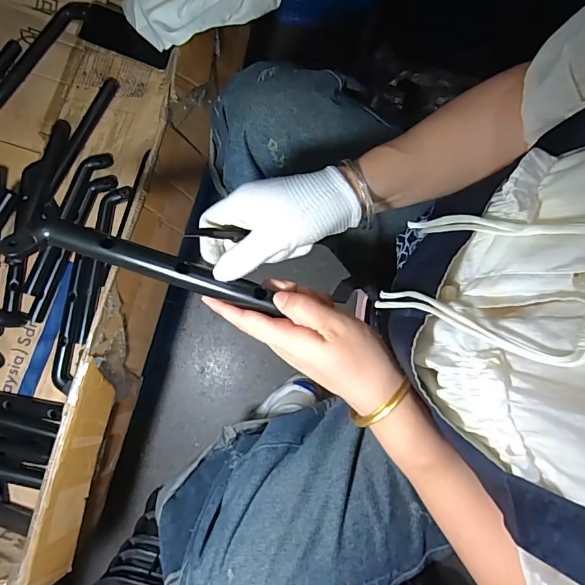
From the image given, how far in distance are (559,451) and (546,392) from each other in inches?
1.05

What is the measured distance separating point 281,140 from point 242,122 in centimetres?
4.8

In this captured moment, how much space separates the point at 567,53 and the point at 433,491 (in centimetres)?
30.9

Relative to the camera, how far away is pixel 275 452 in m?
0.498

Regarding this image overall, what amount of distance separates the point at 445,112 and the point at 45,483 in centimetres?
55.0

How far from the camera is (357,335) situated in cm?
30.7

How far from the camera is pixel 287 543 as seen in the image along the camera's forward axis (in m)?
0.421

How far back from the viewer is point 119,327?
20.84 inches

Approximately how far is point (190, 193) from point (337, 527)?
0.468 metres

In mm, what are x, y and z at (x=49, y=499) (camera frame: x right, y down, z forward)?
(-268, 223, 466)

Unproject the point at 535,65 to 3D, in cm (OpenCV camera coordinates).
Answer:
(16.5, -15.7, 28.7)

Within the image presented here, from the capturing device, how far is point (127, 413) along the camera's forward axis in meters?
0.594

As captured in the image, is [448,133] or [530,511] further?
[448,133]

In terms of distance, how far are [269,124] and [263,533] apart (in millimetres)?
404

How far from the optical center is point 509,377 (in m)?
0.234

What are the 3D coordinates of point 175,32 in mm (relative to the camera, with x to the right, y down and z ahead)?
(-155, -343, 503)

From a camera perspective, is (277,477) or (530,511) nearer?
(530,511)

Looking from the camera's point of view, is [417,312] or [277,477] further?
[277,477]

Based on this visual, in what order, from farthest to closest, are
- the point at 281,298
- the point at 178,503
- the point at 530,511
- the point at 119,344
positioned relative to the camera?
the point at 178,503 > the point at 119,344 > the point at 281,298 > the point at 530,511

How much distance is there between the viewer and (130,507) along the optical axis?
32.22 inches

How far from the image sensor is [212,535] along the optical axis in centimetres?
43.7

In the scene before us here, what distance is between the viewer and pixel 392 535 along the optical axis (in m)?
0.451

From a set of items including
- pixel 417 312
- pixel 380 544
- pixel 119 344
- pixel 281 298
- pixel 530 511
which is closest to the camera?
pixel 530 511
